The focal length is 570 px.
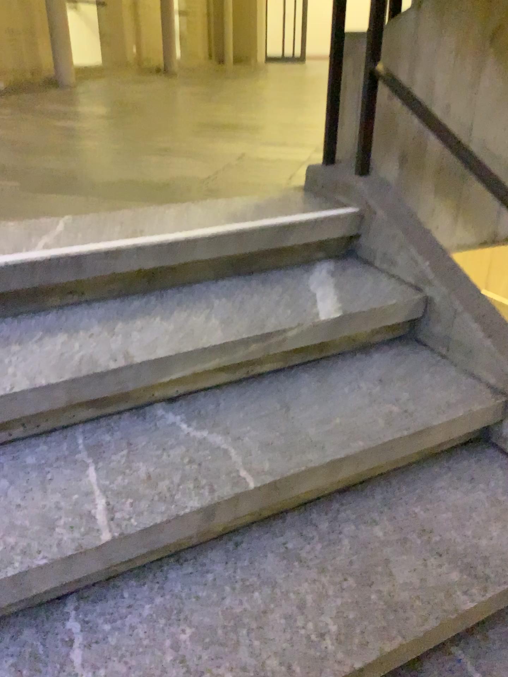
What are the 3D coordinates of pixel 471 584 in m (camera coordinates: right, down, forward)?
(0.43, 0.50, 1.11)

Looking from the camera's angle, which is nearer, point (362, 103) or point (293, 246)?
point (293, 246)

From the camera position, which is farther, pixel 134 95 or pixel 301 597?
pixel 134 95

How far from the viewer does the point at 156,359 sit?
129cm

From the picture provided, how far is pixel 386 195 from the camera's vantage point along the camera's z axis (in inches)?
70.3

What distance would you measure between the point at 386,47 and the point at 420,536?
4.96 feet

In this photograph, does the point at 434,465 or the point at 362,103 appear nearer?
the point at 434,465

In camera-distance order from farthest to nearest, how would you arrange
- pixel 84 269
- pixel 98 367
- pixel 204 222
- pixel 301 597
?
pixel 204 222
pixel 84 269
pixel 98 367
pixel 301 597

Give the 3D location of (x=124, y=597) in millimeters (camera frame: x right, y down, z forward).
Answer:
(-244, 506, 1074)

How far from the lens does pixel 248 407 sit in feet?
4.47

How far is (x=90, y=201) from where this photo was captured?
1.87m

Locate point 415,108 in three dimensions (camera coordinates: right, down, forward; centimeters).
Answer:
(51, -70, 179)

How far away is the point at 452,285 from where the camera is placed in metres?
1.52

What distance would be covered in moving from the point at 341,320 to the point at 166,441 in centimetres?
56

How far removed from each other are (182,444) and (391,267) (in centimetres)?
86

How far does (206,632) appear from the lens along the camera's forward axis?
1.01 meters

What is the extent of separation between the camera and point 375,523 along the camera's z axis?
1.24m

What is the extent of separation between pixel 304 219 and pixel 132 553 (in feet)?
3.47

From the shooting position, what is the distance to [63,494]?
43.1 inches

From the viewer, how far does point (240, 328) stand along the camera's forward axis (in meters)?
1.40

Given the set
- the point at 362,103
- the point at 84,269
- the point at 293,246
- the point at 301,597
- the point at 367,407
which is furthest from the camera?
the point at 362,103

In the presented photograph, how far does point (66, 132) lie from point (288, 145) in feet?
4.24

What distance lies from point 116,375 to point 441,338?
897 mm
